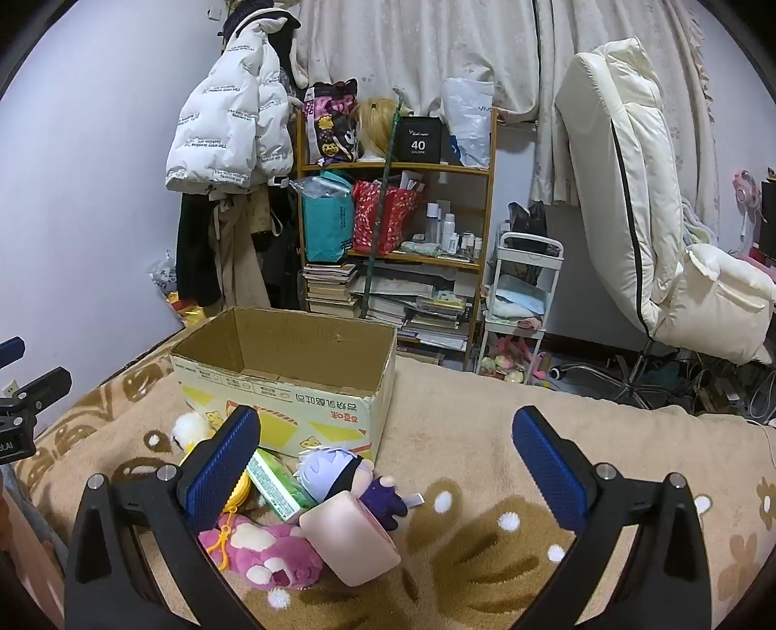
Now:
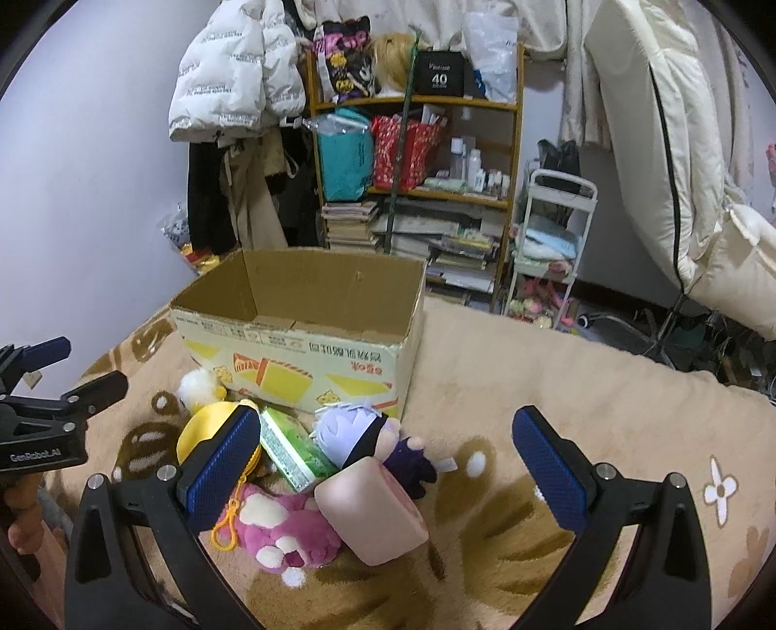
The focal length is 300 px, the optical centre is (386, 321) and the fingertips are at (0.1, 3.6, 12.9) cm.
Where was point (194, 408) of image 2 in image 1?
[188, 446]
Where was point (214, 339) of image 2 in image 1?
[209, 387]
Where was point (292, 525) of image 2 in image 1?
[279, 548]
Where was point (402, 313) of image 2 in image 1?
[375, 370]
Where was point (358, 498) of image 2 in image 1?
[338, 525]
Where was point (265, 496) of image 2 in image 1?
[254, 525]
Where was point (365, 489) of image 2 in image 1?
[344, 517]
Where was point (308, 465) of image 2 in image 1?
[293, 497]
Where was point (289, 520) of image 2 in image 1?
[276, 545]
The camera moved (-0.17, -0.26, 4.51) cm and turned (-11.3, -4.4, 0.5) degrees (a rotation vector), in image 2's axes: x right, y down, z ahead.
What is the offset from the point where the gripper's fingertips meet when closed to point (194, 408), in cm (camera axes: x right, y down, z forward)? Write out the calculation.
In image 1: (188, 446)
Lens distortion: too large to triangulate
Estimated depth ≈ 24.8 cm
Right of the camera ≈ -19.3 cm
Down from the camera ≈ 8.8 cm
From the fingertips = (right, down, depth) - fingertips = (-19.3, 8.8, 24.8) - (0.1, 3.6, 12.9) = (-19.4, 5.2, 11.9) cm
Between the fingers? no
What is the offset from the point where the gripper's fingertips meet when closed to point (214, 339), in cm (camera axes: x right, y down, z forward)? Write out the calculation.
In image 1: (209, 387)
Lens distortion: too large to triangulate
Estimated depth ≈ 25.7 cm
Right of the camera ≈ -16.8 cm
Down from the camera ≈ 1.8 cm
From the fingertips = (right, down, depth) - fingertips = (-16.8, 1.8, 25.7) - (0.1, 3.6, 12.9) = (-16.9, -1.8, 12.8) cm
Between the fingers? no
